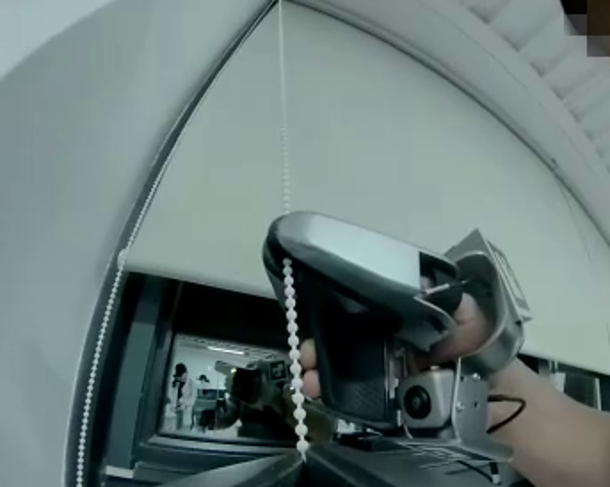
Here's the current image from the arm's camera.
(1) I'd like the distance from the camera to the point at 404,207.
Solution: Around 45.8 cm.
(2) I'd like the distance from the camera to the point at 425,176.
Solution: Around 54.7 cm.
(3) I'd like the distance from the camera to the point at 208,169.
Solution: Around 35.1 cm.
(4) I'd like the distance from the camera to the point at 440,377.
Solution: Around 13.5 cm.
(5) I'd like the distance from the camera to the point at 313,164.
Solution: Around 42.7 cm.
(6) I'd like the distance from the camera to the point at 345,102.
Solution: Around 58.5 cm.
